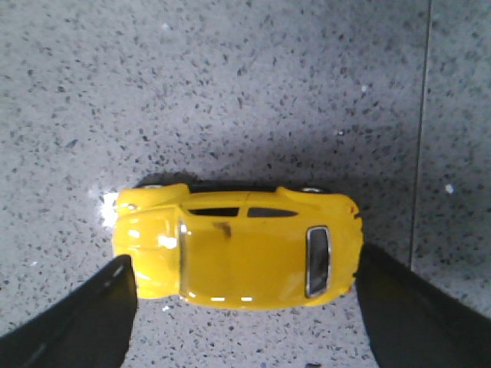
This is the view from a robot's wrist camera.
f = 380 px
Input: In the end effector's frame, what displacement reaches the yellow beetle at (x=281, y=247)?
Output: 1.1 centimetres to the right, 0.0 centimetres up, 1.8 centimetres forward
